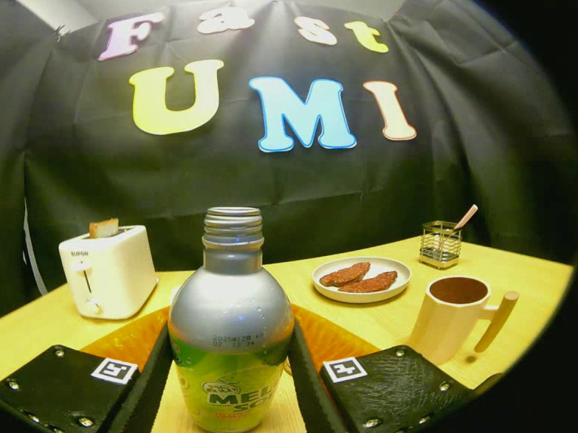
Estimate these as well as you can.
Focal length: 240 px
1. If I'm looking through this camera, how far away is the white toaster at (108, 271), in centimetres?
about 25.1 cm
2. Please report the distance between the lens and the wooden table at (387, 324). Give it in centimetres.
about 26.7 cm
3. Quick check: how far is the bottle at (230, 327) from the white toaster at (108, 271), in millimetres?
about 272 mm
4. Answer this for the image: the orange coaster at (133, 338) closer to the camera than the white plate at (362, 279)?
yes
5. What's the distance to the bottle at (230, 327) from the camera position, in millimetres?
about 87 mm
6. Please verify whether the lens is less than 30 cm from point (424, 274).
no
